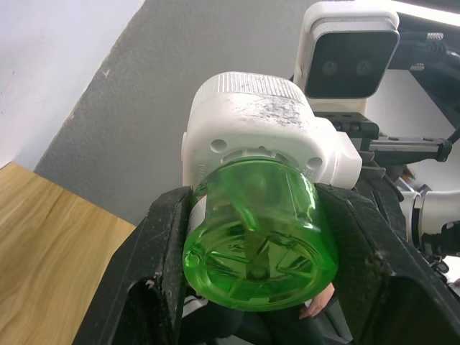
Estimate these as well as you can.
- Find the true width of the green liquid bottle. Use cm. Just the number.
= 4.0
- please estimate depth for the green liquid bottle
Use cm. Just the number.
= 7.3
